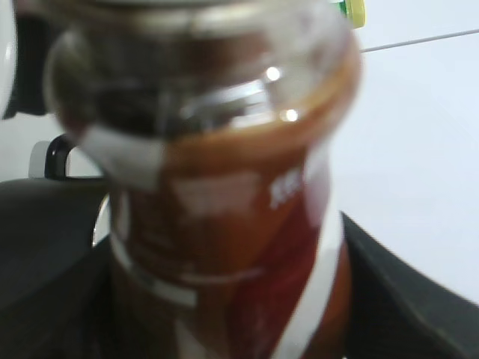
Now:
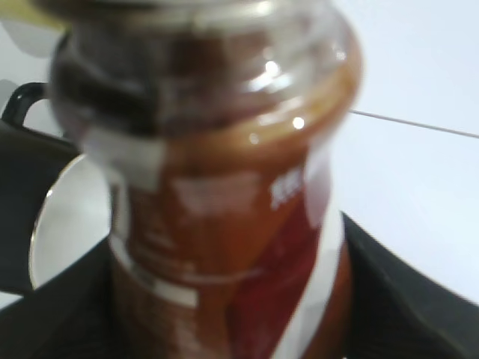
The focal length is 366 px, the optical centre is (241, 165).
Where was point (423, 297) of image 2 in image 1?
on the gripper
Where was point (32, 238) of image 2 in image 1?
hidden
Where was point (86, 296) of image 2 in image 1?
on the gripper
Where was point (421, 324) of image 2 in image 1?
on the gripper
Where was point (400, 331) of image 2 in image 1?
on the gripper
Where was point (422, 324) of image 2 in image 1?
on the gripper
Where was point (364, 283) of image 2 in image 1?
on the gripper
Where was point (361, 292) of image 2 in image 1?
on the gripper
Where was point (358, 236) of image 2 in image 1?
on the gripper
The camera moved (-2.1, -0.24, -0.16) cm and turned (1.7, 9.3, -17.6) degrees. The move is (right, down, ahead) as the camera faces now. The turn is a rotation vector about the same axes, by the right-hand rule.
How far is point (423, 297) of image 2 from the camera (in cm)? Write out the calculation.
Same point in image 1: it moves with the camera, so can't triangulate
Estimated depth ≈ 7.3 cm
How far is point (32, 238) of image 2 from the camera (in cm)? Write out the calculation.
Same point in image 1: hidden, so can't triangulate
Estimated depth ≈ 15.0 cm
